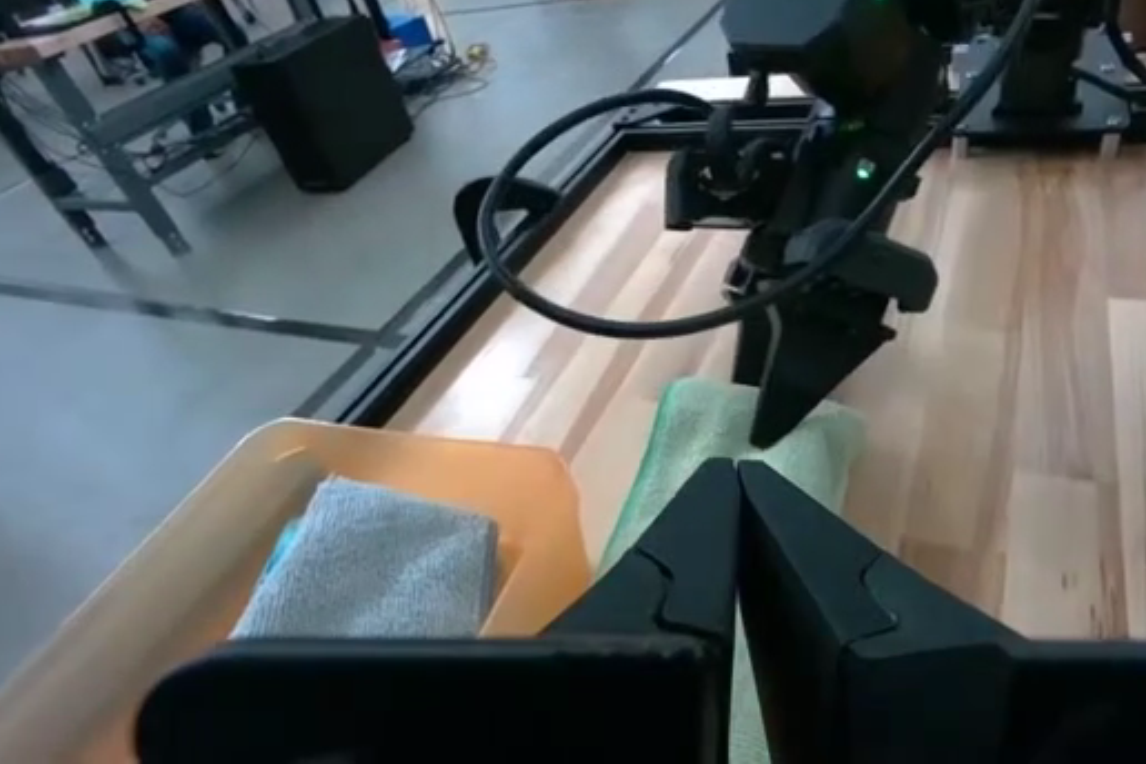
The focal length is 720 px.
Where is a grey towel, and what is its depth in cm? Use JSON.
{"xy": [380, 574], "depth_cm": 29.8}
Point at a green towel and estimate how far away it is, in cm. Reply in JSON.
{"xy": [707, 409], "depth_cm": 33.9}
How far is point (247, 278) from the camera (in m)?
2.66
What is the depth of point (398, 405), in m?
0.47
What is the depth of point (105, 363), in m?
2.38
